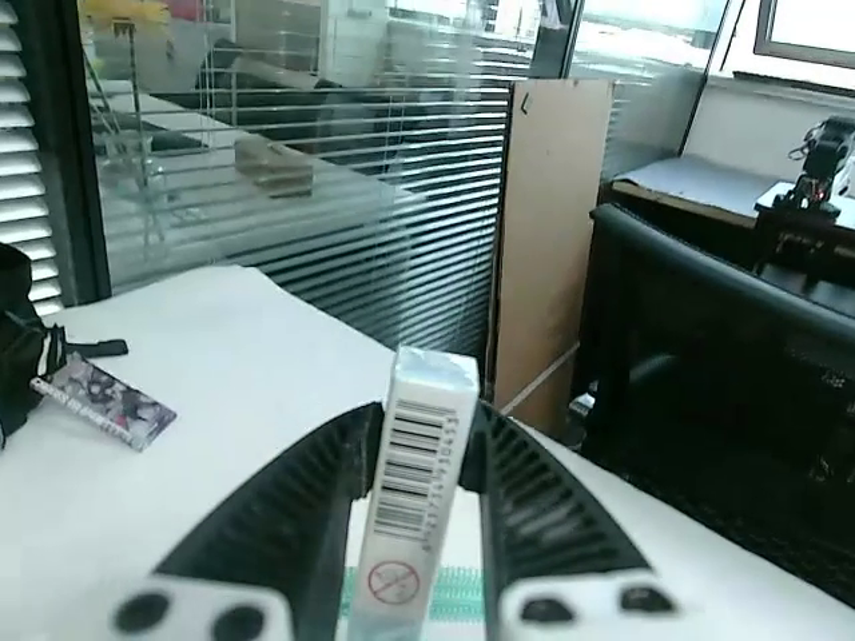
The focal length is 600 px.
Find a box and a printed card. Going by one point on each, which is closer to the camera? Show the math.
Box: at (421, 468), depth ≈ 13.3 cm
Printed card: at (104, 398), depth ≈ 49.5 cm
Comparison: 13.3 < 49.5
Closer: box
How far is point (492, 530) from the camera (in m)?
0.098
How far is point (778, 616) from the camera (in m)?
0.422
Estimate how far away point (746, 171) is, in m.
1.787
